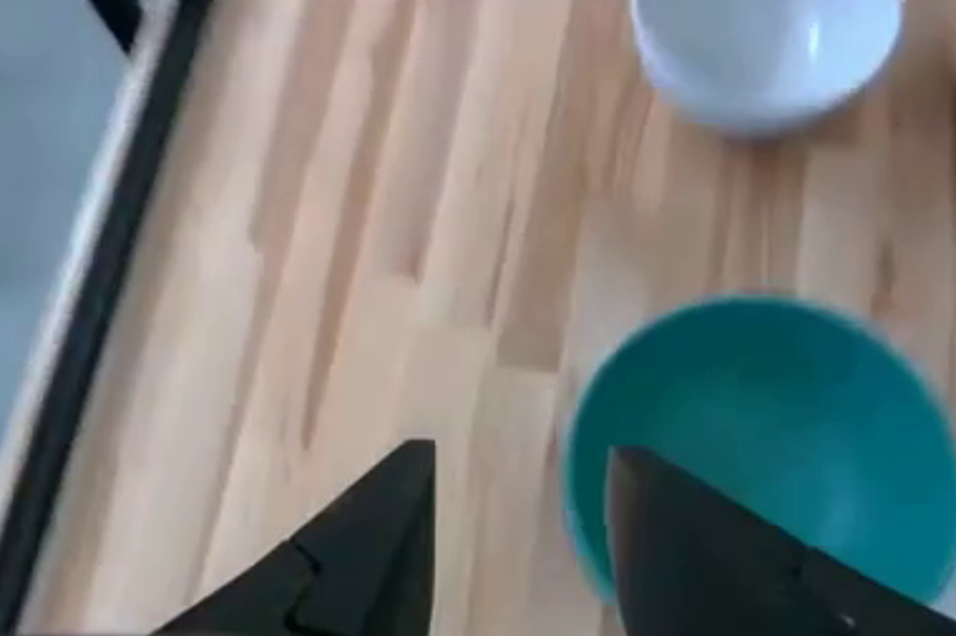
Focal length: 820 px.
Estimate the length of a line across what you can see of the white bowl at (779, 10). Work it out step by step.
Actual size ≈ 15.0 cm
Edges: (632, 10), (901, 10)
Size in pixels = 901 − 632 = 269 px
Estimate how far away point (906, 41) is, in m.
0.534
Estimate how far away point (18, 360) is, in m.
1.405
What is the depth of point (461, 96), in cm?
54.1
